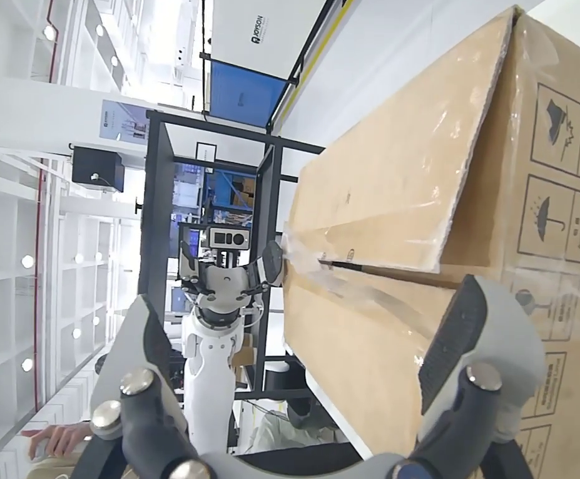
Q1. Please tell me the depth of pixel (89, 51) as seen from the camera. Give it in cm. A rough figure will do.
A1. I'd say 456 centimeters.

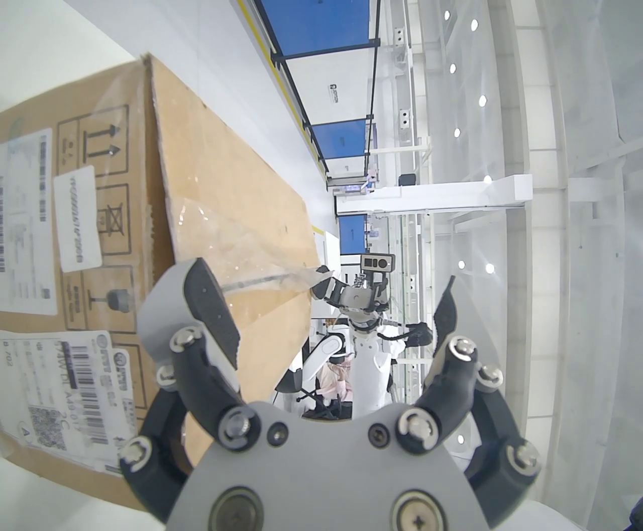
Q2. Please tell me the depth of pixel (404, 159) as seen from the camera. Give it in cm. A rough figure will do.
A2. I'd say 571 centimeters.

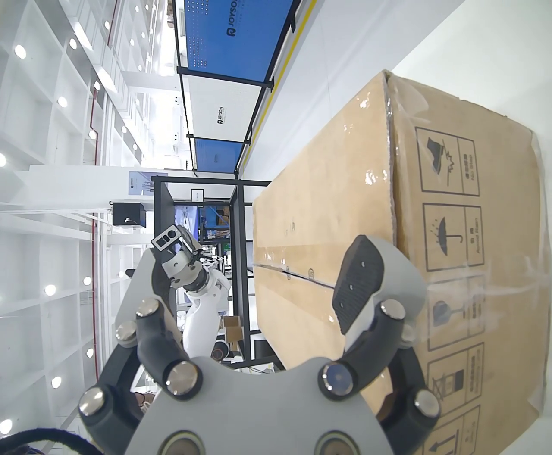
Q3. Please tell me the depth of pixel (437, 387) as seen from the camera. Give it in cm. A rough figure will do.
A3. I'd say 10 centimeters.

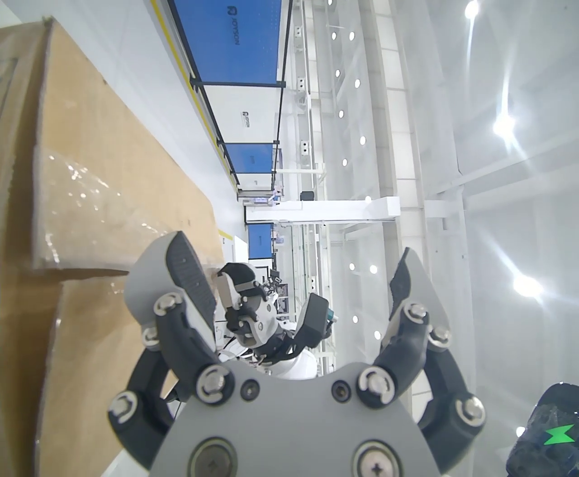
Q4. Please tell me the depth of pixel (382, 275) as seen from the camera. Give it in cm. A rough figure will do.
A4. I'd say 540 centimeters.

